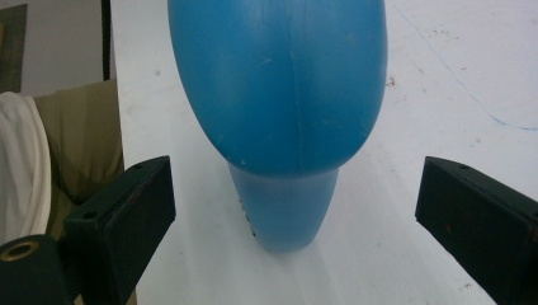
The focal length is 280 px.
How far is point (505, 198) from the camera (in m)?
0.068
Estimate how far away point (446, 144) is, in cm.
22.2
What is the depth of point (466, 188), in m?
0.077
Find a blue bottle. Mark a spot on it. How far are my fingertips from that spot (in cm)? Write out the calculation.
Where the fingertips would meet: pixel (290, 168), depth ≈ 11.2 cm
Blue bottle: pixel (281, 60), depth ≈ 5.3 cm
Ahead = object depth - fingertip depth = 5.3 - 11.2 = -5.9 cm
Right of the fingertips ≈ -0.6 cm
Down from the fingertips ≈ -2.4 cm
Distance = √(ahead² + right² + down²) = √((-5.9)² + (-0.6)² + (-2.4)²) = 6.4 cm
